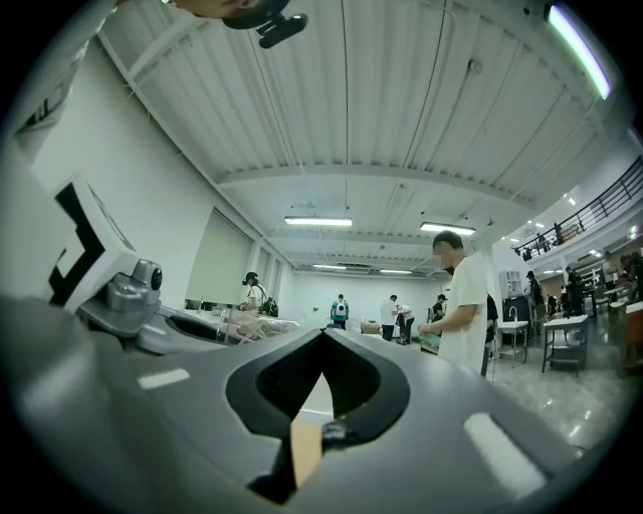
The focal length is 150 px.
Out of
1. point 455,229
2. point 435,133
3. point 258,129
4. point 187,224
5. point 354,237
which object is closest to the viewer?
point 435,133

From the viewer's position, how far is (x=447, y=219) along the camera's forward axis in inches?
95.26

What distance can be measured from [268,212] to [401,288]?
14.927 ft

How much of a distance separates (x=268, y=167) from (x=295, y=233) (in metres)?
1.850

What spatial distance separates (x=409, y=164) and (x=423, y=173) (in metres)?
0.214

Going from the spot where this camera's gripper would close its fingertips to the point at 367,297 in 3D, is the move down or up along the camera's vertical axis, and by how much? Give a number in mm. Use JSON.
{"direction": "down", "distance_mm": 1392}

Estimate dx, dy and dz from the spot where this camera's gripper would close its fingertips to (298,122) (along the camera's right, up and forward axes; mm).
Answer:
(-255, 1394, 1163)

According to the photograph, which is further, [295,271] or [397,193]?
[295,271]

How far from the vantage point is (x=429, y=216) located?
246.1 centimetres

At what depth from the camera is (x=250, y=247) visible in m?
3.587

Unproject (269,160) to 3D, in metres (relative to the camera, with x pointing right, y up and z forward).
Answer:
(-0.714, 1.218, 1.743)

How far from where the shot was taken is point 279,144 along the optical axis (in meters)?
1.517

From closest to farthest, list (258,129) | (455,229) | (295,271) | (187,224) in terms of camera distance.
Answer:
(258,129) < (187,224) < (455,229) < (295,271)

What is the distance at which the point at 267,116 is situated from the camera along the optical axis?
119.3 cm

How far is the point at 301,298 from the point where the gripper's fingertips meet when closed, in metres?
4.995

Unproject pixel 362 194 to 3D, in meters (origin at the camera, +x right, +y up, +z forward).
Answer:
(0.584, 0.911, 2.224)

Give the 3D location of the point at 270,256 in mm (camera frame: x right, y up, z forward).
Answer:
(-1605, -100, 4399)

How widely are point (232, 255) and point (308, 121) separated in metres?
2.824

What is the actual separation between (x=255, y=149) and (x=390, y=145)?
159.1 cm

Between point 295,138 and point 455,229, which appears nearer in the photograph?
point 295,138

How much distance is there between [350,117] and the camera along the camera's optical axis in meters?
1.184

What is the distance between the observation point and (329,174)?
170.1cm

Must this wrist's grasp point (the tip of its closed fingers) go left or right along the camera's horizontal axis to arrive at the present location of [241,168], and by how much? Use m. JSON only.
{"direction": "left", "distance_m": 1.183}

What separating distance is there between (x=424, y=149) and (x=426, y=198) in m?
0.930

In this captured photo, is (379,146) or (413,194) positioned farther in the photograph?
(413,194)

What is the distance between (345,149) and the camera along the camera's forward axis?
1.540 metres

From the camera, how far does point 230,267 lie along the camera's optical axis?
287.5cm
